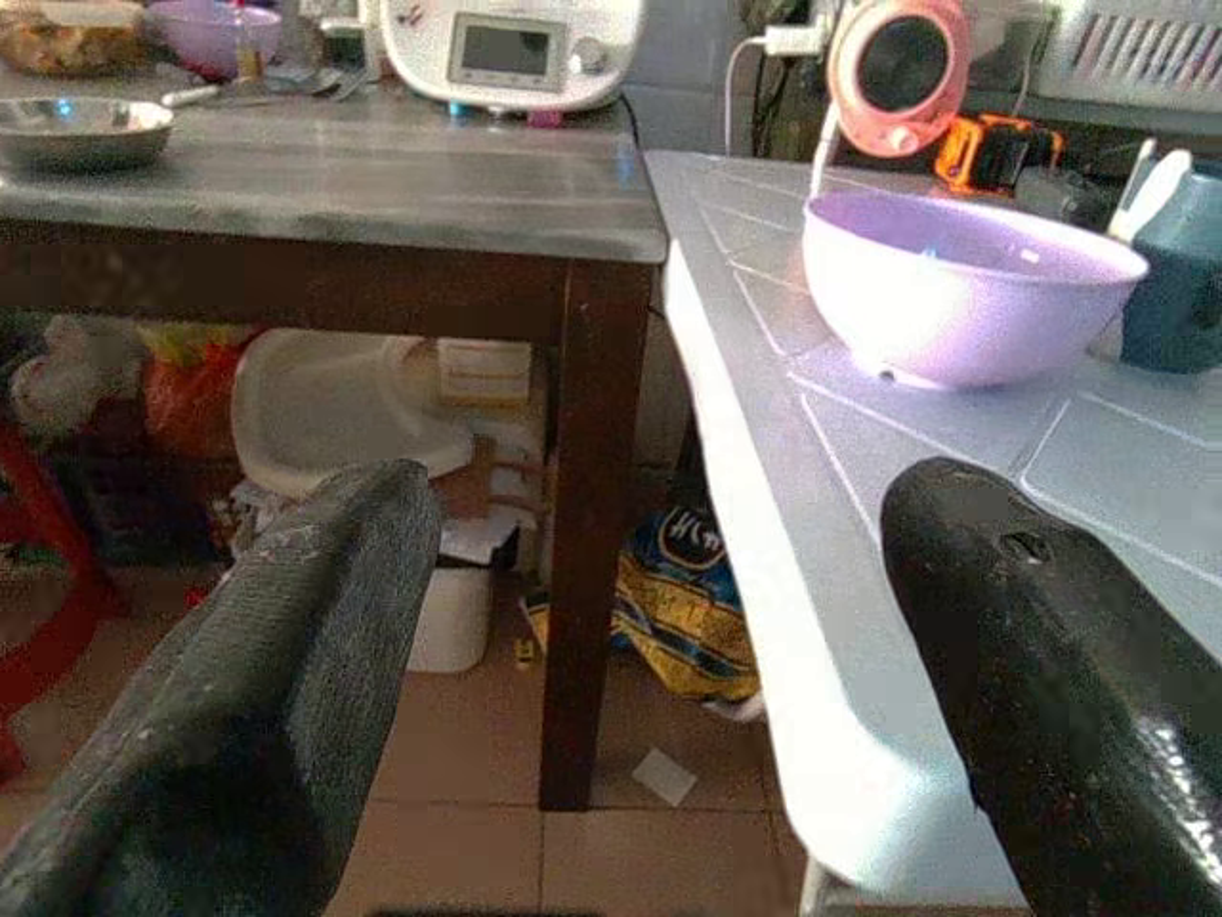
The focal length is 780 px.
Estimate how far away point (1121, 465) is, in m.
0.30
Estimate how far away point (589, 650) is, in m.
0.78
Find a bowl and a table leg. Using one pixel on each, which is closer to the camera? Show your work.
Bowl: pixel (948, 295), depth: about 29.1 cm
Table leg: pixel (604, 295), depth: about 55.4 cm
Depths: 29.1 < 55.4
Answer: bowl
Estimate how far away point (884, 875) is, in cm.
18.1
